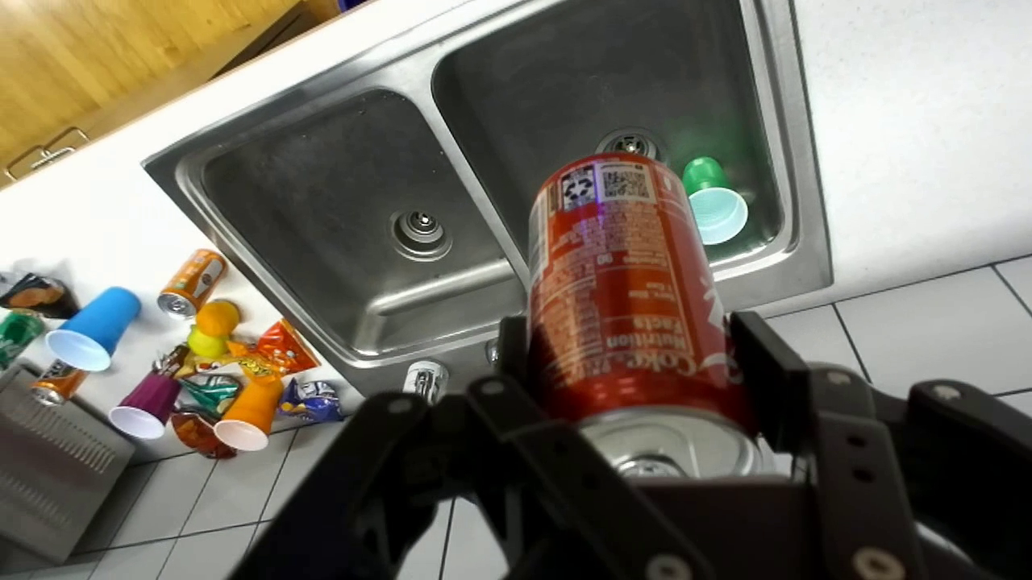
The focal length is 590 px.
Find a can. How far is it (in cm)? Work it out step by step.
Location: (184, 295)
Opposite edges: (168, 314), (217, 253)
Apparent size = √((217 − 168)² + (314 − 253)²) = 78 px
Real size ≈ 11.5 cm
Depth = focal length × real size / apparent size = 590 × 11.5 / 78 = 87.0 cm
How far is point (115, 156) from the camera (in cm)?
81.6
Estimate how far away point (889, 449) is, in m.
0.09
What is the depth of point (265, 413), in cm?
105.7
